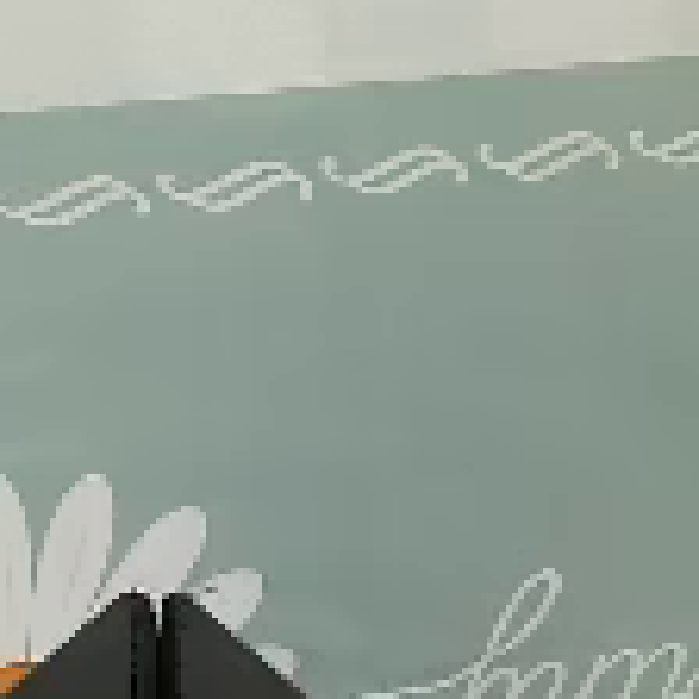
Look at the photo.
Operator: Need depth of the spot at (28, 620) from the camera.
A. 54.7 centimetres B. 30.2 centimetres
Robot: B
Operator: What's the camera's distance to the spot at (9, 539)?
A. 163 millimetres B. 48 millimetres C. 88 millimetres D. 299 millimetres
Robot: D
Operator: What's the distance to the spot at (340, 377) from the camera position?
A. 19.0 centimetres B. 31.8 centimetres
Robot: B
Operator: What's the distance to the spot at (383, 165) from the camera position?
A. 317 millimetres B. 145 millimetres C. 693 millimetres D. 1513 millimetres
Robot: A
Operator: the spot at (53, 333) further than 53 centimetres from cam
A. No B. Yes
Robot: A
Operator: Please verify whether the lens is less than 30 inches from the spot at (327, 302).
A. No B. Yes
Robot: B
